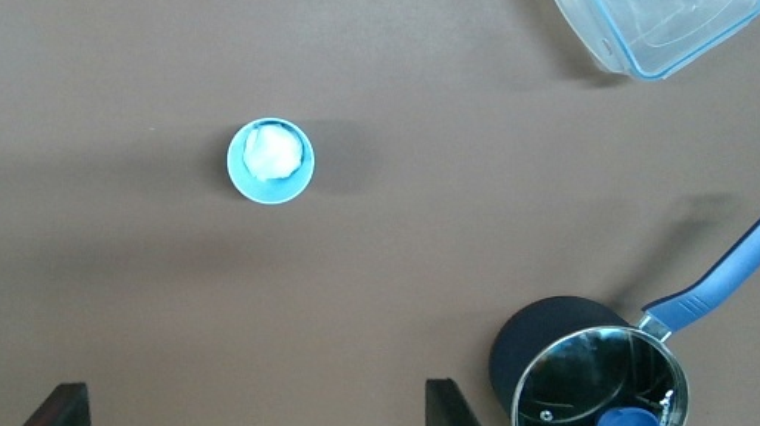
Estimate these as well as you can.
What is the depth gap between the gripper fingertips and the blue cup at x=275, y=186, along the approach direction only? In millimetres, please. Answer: 401
